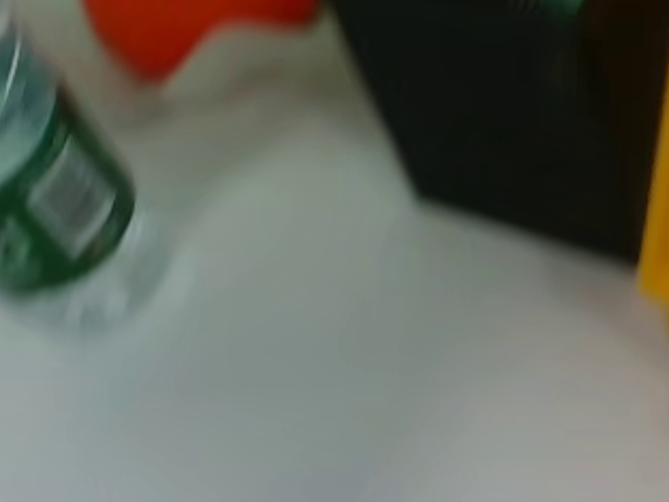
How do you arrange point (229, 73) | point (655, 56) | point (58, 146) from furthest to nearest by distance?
point (229, 73) > point (58, 146) > point (655, 56)

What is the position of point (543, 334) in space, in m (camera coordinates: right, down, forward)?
(0.057, 0.023, 0.365)

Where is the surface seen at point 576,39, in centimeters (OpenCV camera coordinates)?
(5.1, -4.5, 28.3)

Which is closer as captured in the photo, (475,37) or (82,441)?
(475,37)

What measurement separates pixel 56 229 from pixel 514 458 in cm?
14.1

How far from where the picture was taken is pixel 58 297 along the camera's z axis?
39.0 centimetres

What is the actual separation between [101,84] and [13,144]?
12.6 centimetres

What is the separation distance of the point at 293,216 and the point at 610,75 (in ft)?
0.44

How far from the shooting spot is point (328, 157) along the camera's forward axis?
42.0 centimetres

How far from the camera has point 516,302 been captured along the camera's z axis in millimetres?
372

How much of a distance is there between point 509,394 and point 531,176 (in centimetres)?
6.0

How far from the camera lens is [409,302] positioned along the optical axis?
1.253 feet

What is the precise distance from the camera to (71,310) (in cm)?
40.1

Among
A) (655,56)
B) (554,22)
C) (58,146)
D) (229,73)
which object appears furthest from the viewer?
(229,73)

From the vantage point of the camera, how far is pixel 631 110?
0.32 metres

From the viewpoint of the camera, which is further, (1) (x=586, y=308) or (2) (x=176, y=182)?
(2) (x=176, y=182)

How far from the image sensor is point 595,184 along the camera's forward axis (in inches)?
13.14

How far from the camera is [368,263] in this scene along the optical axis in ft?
1.29

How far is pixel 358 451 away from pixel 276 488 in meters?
0.03

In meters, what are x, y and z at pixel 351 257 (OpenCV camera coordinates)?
(0.005, 0.002, 0.396)

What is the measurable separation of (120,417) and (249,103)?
120mm

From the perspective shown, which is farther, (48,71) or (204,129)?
(204,129)

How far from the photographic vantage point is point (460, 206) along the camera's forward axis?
1.257 ft
